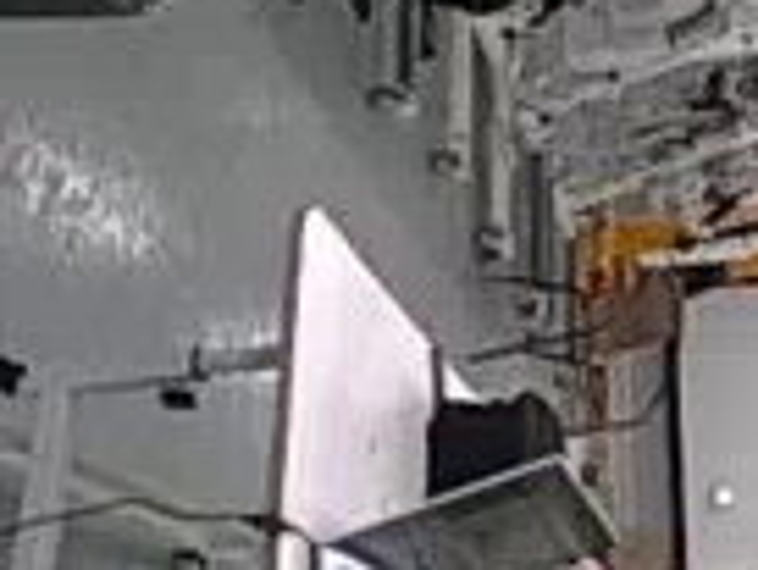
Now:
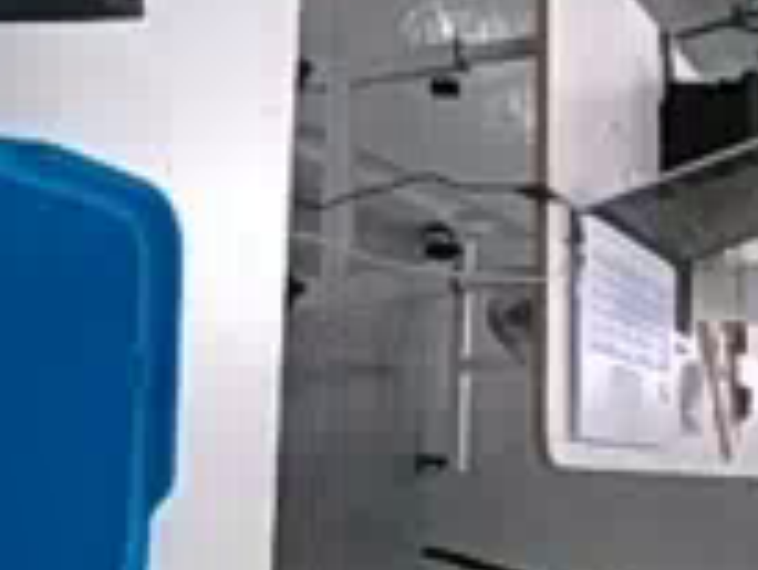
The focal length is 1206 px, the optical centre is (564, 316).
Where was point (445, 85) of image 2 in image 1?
[178, 396]
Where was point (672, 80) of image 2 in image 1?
[442, 398]
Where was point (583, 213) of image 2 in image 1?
[326, 547]
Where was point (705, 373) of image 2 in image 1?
out of view
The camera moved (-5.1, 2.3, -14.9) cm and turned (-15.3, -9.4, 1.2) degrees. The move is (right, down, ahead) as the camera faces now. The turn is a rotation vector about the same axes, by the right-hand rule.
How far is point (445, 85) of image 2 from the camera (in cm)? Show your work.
Match in image 1: (178, 396)
Lens distortion: small
With the camera's turn undone = (178, 396) rotated by (15.3, 9.4, -1.2) degrees = (382, 79)
Shift in x = 382 − 445 = -63 px
Pixels from centre = 382 − 564 = -182 px
Depth = (focal length × move right − pixels from centre × move ahead) ÷ shift = (1206 × (-5.1) − (-182) × (-14.9)) ÷ (-63) = (-6150.6 − 2711.8) ÷ (-63) = -8862.4 ÷ (-63) = 140.7 cm
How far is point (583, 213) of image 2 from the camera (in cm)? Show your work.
Match in image 1: (326, 547)
Lens distortion: small
With the camera's turn undone = (326, 547) rotated by (15.3, 9.4, -1.2) degrees = (531, 223)
Shift in x = 531 − 583 = -52 px
Pixels from centre = 531 − 564 = -33 px
Depth = (focal length × move right − pixels from centre × move ahead) ÷ shift = (1206 × (-5.1) − (-33) × (-14.9)) ÷ (-52) = (-6150.6 − 491.7) ÷ (-52) = -6642.3 ÷ (-52) = 127.7 cm
